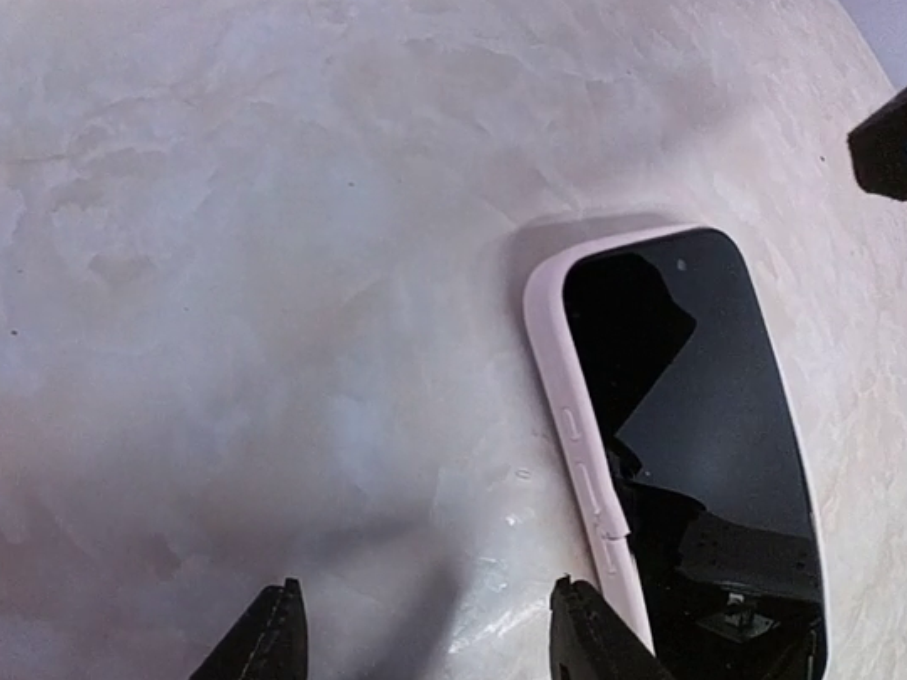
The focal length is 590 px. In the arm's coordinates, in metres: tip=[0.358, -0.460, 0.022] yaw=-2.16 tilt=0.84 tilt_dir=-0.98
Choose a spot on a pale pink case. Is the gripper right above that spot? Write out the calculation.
Pale pink case: at (543, 299)
Spot straight below the gripper: (401, 600)
Offset right in the picture ≈ 0.028 m
Offset up in the picture ≈ 0.060 m
Picture right, in the arm's axes = (cos(yaw), sin(yaw)) = (cos(-2.16), sin(-2.16)) = (-0.556, -0.831)
Picture up, in the arm's axes = (-sin(yaw), cos(yaw)) = (0.831, -0.556)
Move = offset right × picture right + offset up × picture up = 0.028 × (-0.556, -0.831) + 0.060 × (0.831, -0.556) = (0.034, -0.057) m
Target = tip + move = (0.358, -0.460) + (0.034, -0.057) = (0.392, -0.517) m
Distance to move = √(0.034² + (-0.057)²) = 0.066 m
Lined up (within 0.02 m)? 0.066 ≥ 0.02, so no
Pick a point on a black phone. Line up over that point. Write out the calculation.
Black phone: at (671, 338)
Spot straight below the gripper: (401, 600)
Offset right in the picture ≈ 0.063 m
Offset up in the picture ≈ 0.053 m
Picture right, in the arm's axes = (cos(yaw), sin(yaw)) = (cos(-2.16), sin(-2.16)) = (-0.556, -0.831)
Picture up, in the arm's axes = (-sin(yaw), cos(yaw)) = (0.831, -0.556)
Move = offset right × picture right + offset up × picture up = 0.063 × (-0.556, -0.831) + 0.053 × (0.831, -0.556) = (0.009, -0.082) m
Target = tip + move = (0.358, -0.460) + (0.009, -0.082) = (0.367, -0.542) m
Distance to move = √(0.009² + (-0.082)²) = 0.082 m
Already lined up (within 0.02 m)? 0.082 ≥ 0.02, so no
